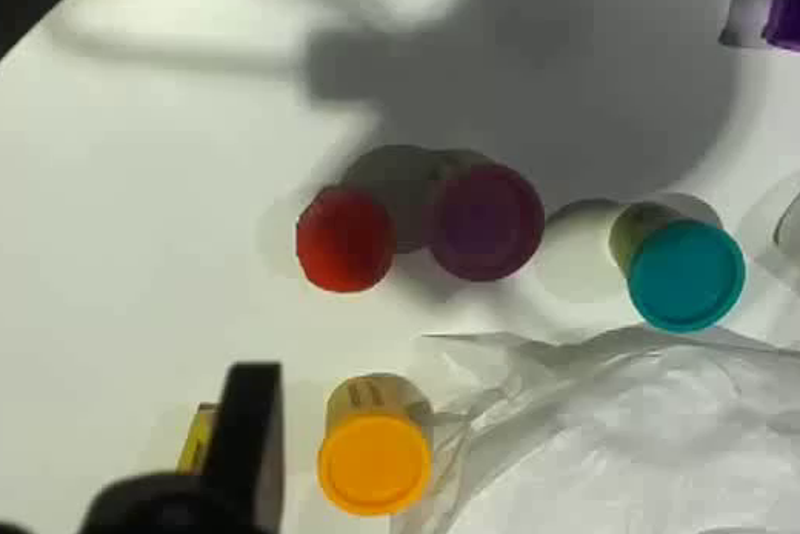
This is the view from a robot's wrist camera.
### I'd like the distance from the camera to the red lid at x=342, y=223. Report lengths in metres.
0.486

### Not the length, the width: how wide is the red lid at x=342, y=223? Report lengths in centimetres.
4.4

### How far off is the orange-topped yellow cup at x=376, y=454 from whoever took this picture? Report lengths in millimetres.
495

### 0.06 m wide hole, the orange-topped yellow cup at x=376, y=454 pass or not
yes

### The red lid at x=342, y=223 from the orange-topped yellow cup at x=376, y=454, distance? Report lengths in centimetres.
10.3

